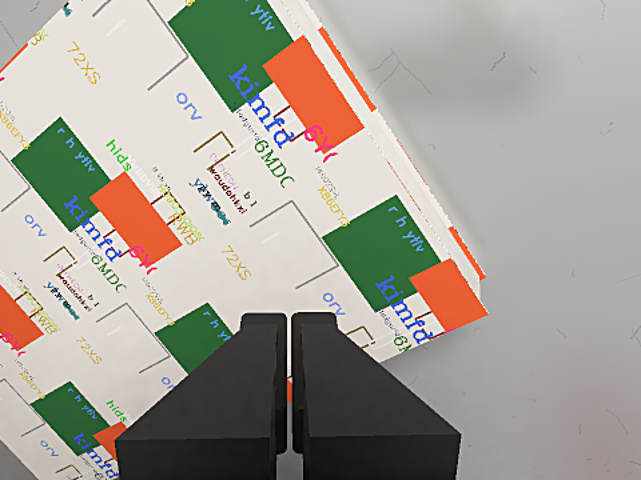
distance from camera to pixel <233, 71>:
183 mm.
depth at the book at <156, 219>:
211 mm.
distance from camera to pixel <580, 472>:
250 mm.
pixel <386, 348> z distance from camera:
213 mm.
